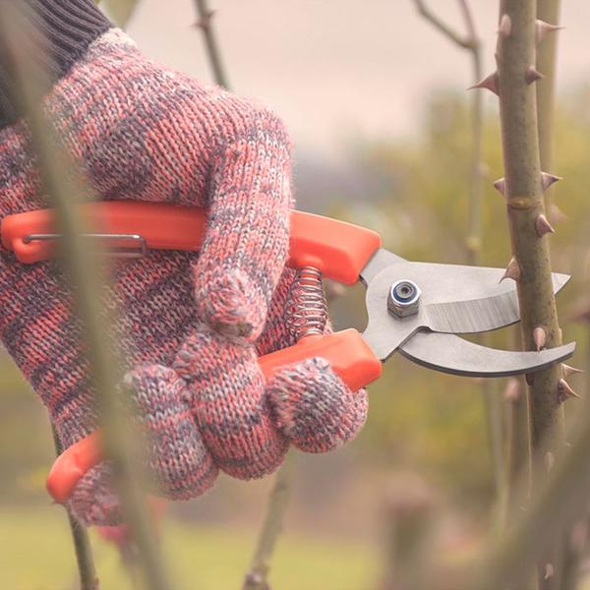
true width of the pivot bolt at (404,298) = 1.1 centimetres
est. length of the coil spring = 2.5 centimetres
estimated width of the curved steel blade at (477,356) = 1.1 centimetres
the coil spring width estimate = 1.4 centimetres
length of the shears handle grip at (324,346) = 11.5 centimetres
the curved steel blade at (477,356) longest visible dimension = 5.9 centimetres
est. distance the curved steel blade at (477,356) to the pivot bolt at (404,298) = 3.4 centimetres
